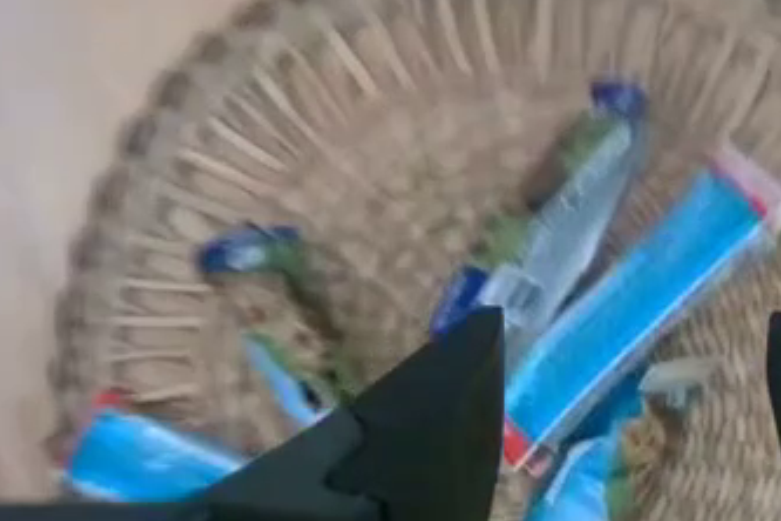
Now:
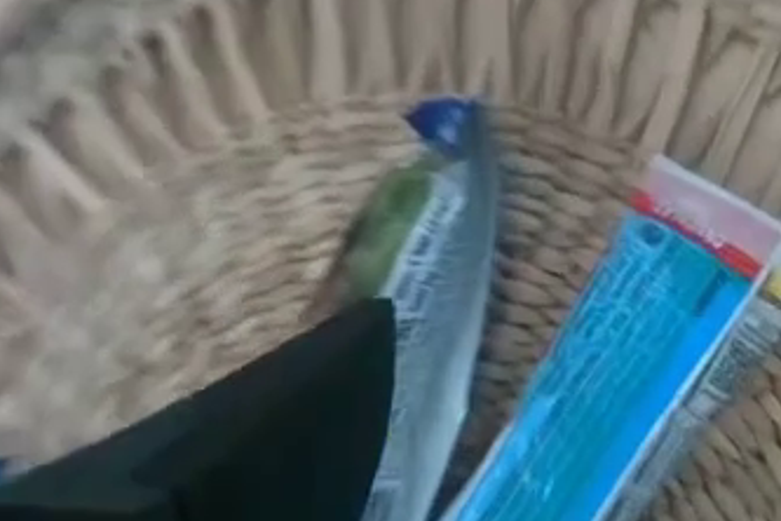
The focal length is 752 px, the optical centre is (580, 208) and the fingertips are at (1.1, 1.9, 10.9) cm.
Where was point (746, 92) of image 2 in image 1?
out of view
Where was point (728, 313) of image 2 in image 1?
[746, 233]
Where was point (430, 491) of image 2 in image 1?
[562, 293]
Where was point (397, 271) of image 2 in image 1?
[581, 173]
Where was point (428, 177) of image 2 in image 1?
[609, 128]
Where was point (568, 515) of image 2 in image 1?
[643, 312]
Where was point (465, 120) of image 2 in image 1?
[634, 102]
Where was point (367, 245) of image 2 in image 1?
[565, 154]
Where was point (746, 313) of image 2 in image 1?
[756, 235]
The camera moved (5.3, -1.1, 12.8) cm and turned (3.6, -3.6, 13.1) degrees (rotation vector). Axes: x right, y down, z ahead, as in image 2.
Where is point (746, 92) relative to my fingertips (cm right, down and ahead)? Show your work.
Same point in image 1: out of view, so can't triangulate
Estimated depth ≈ 16.6 cm
Right of the camera = (x - centre x) · depth / focal length = (746 - 580) · 16.6 / 752 = 3.7 cm
Down from the camera = (y - centre y) · depth / focal length = (92 - 208) · 16.6 / 752 = -2.6 cm
Offset = (right, down, depth) - fingertips = (3.7, -2.6, 16.6) - (1.1, 1.9, 10.9) = (2.6, -4.5, 5.7) cm
Between the fingers? no
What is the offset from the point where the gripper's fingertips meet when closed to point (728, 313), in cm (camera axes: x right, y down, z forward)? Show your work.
Same point in image 1: (746, 233)
Lens distortion: small
Corrected for the turn = (746, 233) rotated by (-3.6, 3.6, -13.1) degrees = (803, 236)
Shift in y = 236 - 313 = -77 px
Pixels from centre = 236 - 208 = 28 px
Depth = (focal length · move down - pixels from centre · move ahead) / shift = (752 · (-1.1) - 28 · 12.8) / (-77) = (-827.2 - 358.4) / (-77) = -1185.6 / (-77) = 15.4 cm
Right of the camera = (x - centre x) · depth / focal length = (728 - 580) · 15.4 / 752 = 3.0 cm
Down from the camera = (y - centre y) · depth / focal length = (313 - 208) · 15.4 / 752 = 2.2 cm
Offset = (right, down, depth) - fingertips = (3.0, 2.2, 15.4) - (1.1, 1.9, 10.9) = (1.9, 0.3, 4.5) cm
Between the fingers? no
